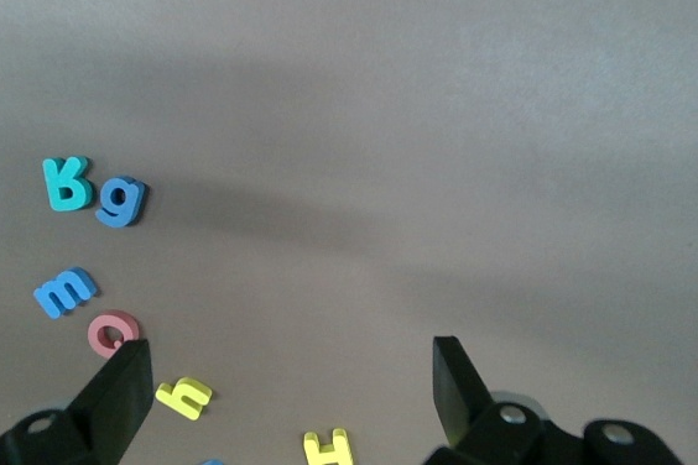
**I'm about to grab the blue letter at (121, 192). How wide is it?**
26 millimetres

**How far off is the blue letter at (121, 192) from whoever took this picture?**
305 millimetres, roughly.

